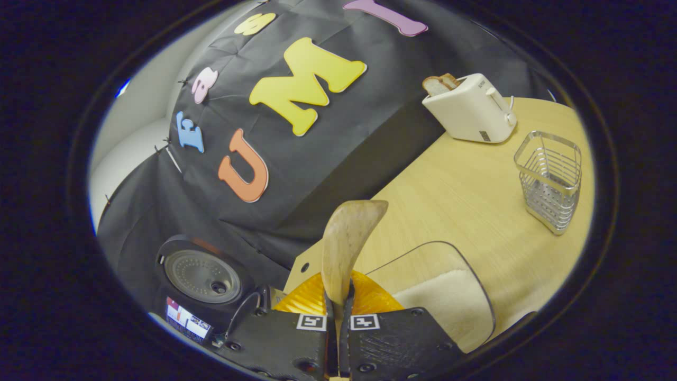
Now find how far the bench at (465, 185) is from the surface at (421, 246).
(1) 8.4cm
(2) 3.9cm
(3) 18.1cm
3
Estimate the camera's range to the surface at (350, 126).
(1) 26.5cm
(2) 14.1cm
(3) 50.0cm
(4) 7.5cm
3
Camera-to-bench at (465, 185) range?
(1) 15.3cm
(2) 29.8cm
2
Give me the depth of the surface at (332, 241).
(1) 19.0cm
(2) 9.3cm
2
